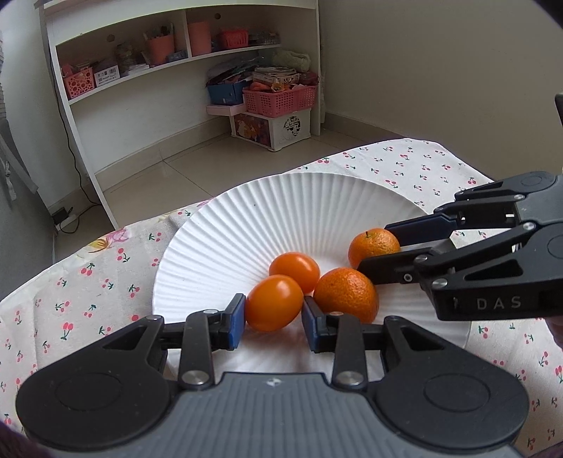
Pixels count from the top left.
From the lens, pixel (200, 30) is about 73.4 cm away.
From the lens, the stemmed mandarin at (375, 247) is about 16.0 cm away.
From the lens, the white ribbed plate at (282, 211) is about 22.2 cm away.
From the lens, pixel (274, 49) is about 98.5 cm away.
From the lens, pixel (240, 312) is about 12.6 cm away.
From the lens, pixel (298, 118) is about 105.7 cm away.
